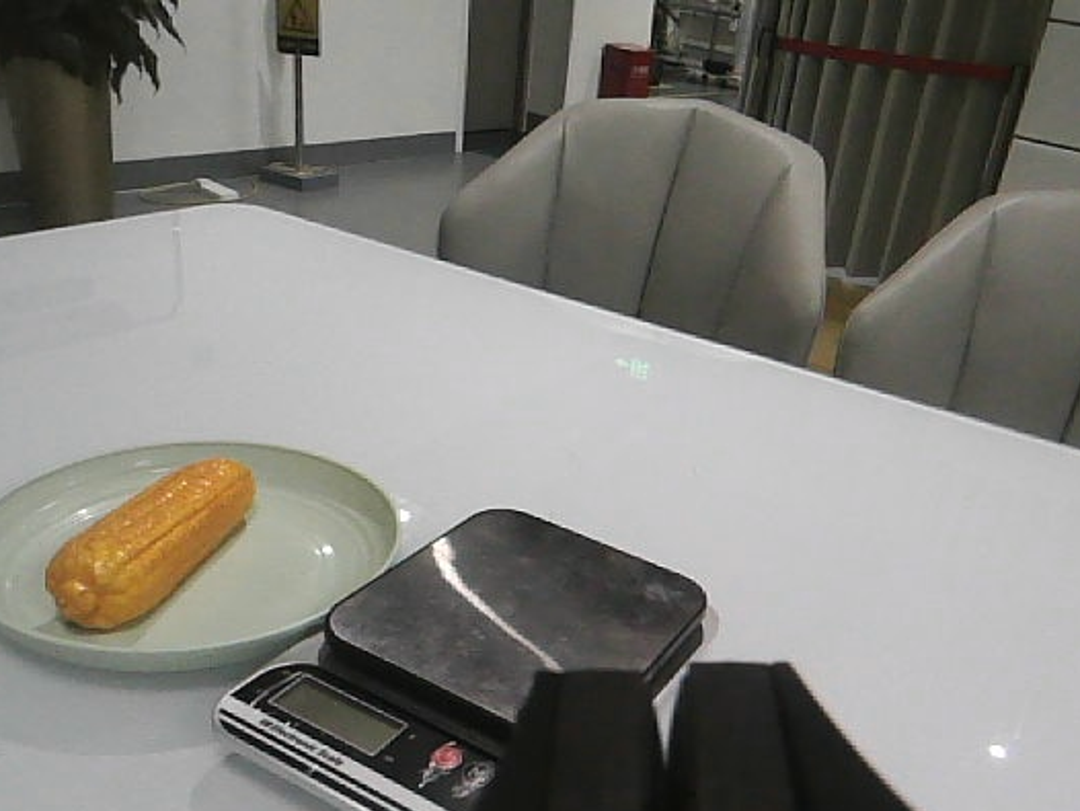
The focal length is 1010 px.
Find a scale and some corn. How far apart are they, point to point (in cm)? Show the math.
Scale: at (393, 727), depth: about 40.2 cm
Corn: at (128, 563), depth: about 44.7 cm
Difference across the image: about 14.1 cm
Depth difference = 44.7 - 40.2 = 4.5 cm
Total distance = sqrt(difference across the image^2 + depth difference^2) = sqrt(14.1^2 + 4.5^2) = 14.8 cm
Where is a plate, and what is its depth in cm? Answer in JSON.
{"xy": [321, 528], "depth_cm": 55.2}
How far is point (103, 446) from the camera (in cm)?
62.0
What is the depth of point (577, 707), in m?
0.102
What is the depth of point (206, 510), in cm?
49.8
